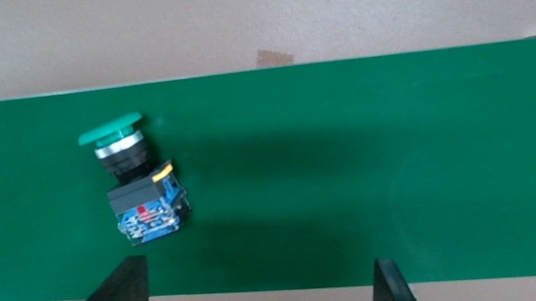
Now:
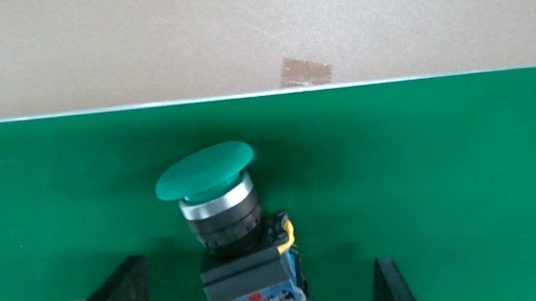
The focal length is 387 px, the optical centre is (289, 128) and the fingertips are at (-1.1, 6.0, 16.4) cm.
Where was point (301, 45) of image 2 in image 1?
[271, 40]
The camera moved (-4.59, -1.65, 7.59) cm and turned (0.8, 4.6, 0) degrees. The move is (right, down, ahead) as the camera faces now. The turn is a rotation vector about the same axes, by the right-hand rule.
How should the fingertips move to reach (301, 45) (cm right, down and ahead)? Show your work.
Match in image 1: (271, 40)
Lens distortion: small
Corrected for the turn = (271, 40) rotated by (-0.8, -4.6, 0) degrees = (240, 45)
Parallax in x = 240 - 301 = -61 px
Pixels from centre = 240 - 289 = -49 px
Depth = (focal length * move right - pixels from centre * move ahead) / parallax = (387 * (-4.59) - (-49) * 7.59) / (-61) = (-1776.33 - (-371.91)) / (-61) = -1404.42 / (-61) = 23.0 cm
Right of the camera = (x - centre x) * depth / focal length = (301 - 289) * 23.0 / 387 = 0.7 cm
Down from the camera = (y - centre y) * depth / focal length = (45 - 128) * 23.0 / 387 = -4.9 cm
Offset = (right, down, depth) - fingertips = (0.7, -4.9, 23.0) - (-1.1, 6.0, 16.4) = (1.8, -10.9, 6.6) cm
Between the fingers? no
